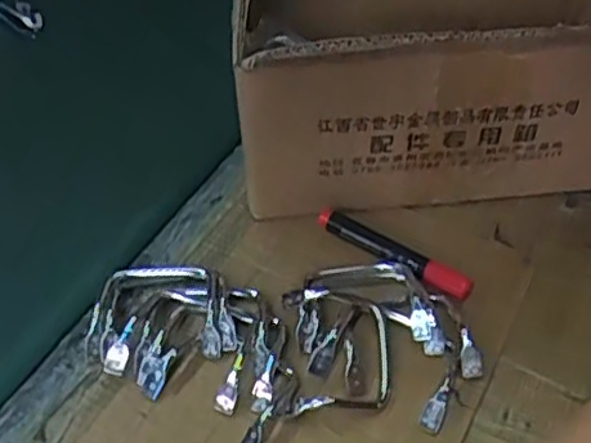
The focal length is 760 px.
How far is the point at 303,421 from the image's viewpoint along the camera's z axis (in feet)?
1.648

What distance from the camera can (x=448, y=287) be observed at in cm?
57.0

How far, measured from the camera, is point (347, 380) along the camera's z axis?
0.521 meters

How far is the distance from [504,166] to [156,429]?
0.331 metres

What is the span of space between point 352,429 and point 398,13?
1.477ft

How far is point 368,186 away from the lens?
2.022ft

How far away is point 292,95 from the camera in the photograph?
0.554m

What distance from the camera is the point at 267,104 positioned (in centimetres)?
56.3

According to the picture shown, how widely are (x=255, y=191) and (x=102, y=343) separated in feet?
0.566

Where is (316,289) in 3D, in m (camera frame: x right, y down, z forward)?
(0.015, 0.050, 0.560)

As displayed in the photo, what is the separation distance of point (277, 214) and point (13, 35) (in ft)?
1.339

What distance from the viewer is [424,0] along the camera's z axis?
0.735m

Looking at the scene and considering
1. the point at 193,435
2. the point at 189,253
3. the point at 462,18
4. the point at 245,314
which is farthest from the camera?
the point at 462,18

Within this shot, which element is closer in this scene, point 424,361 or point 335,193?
point 424,361

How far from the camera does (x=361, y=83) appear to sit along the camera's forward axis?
1.777 ft

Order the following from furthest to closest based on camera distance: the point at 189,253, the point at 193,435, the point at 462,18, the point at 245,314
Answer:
the point at 462,18
the point at 189,253
the point at 245,314
the point at 193,435

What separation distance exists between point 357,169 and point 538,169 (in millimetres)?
147

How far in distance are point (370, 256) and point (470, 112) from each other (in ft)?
0.440

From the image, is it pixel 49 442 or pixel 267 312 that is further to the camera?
pixel 267 312

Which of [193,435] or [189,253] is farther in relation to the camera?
[189,253]

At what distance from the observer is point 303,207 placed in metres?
0.630

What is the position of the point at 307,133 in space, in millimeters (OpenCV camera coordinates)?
(9, -67, 578)

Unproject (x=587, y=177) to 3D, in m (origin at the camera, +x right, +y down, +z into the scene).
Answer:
(0.242, -0.037, 0.626)
